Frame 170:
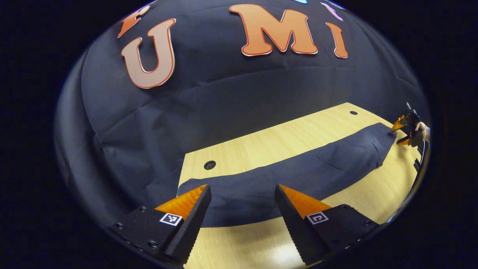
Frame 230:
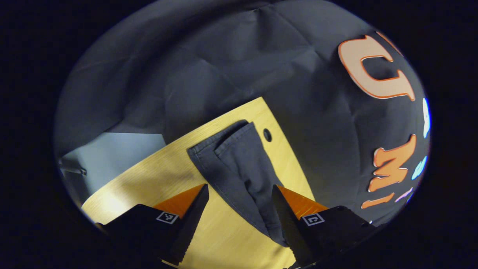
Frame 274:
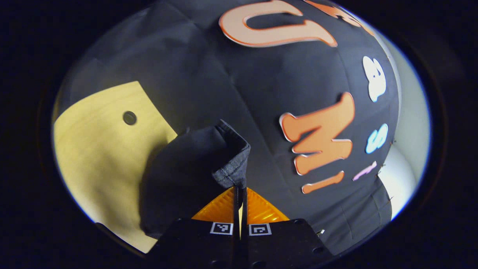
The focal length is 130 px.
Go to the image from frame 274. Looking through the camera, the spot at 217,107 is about 17.7 inches away.
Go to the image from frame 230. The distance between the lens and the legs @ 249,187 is 9.7 inches.
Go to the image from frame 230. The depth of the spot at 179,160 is 6.9 inches.
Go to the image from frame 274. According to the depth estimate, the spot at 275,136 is 18.9 inches from the camera.
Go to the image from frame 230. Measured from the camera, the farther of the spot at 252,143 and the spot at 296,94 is the spot at 296,94.
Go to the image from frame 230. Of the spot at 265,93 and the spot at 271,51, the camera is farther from the spot at 265,93.
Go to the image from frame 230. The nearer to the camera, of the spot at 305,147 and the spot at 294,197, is the spot at 294,197.
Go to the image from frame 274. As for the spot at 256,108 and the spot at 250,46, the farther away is the spot at 256,108.
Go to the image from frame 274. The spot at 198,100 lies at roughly 17.4 inches from the camera.
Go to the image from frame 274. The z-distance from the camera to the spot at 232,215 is 3.3 inches.
